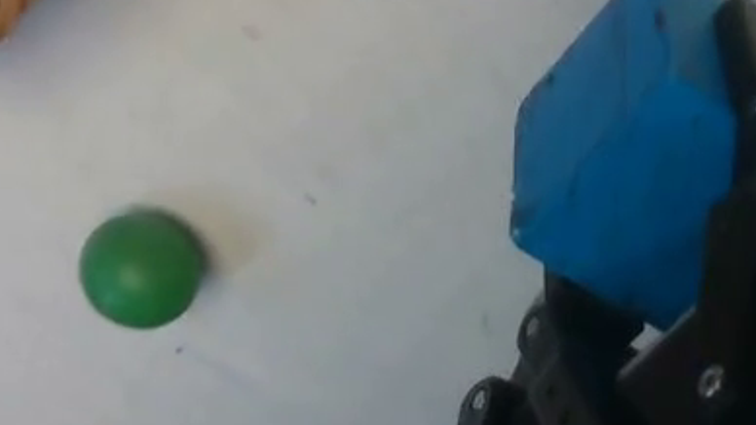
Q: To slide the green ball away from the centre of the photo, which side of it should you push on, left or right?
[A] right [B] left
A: [A] right
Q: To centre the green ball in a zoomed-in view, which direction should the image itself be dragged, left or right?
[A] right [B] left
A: [A] right
